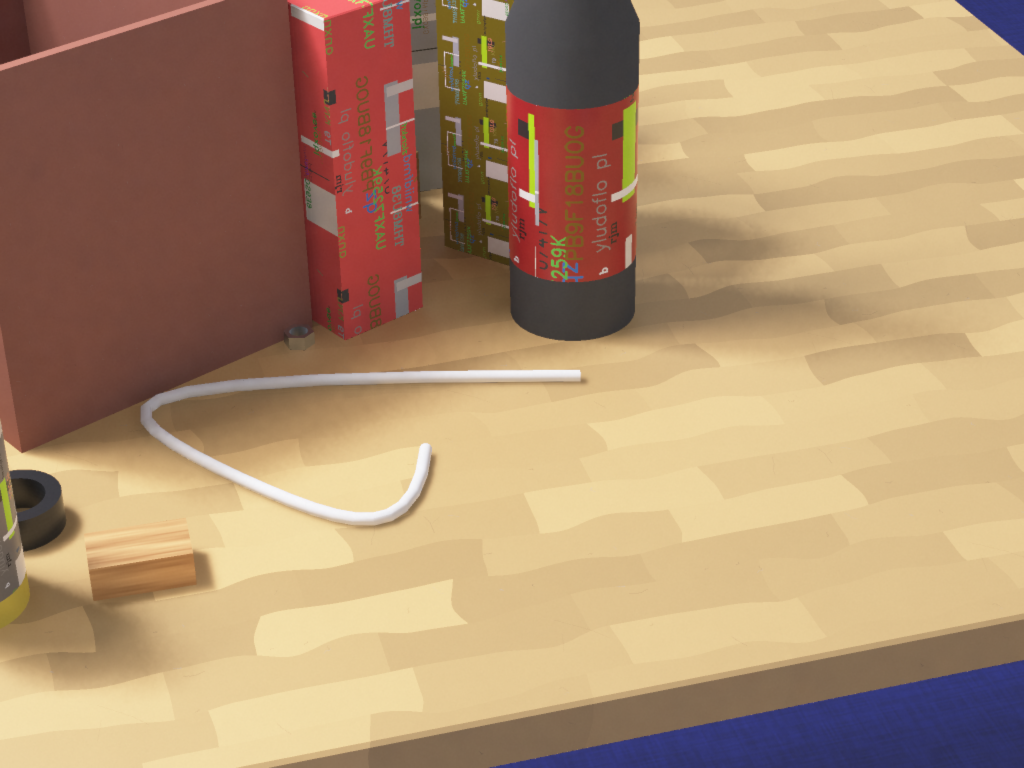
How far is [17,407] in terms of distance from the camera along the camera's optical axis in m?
1.138

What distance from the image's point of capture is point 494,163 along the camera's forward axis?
4.241ft

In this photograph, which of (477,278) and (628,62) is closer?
(628,62)

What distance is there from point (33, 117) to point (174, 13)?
0.097 meters

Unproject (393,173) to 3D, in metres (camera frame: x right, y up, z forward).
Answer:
(-0.069, 0.123, 1.221)

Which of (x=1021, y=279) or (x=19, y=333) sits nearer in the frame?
(x=19, y=333)

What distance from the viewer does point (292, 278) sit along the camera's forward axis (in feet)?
4.058

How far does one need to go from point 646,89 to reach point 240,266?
18.03 inches

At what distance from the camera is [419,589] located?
1.042m

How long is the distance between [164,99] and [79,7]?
23.5cm

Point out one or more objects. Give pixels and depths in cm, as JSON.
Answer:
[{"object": "nut", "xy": [299, 337], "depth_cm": 123.7}]

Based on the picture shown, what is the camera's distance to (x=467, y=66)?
1270 mm

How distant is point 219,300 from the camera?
1.205m

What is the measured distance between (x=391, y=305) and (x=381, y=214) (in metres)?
0.063

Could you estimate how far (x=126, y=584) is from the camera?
3.405ft

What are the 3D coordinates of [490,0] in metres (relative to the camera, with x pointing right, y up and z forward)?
(-0.013, 0.226, 1.237)

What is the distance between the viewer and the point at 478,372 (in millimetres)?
1204

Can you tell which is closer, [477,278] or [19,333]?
[19,333]
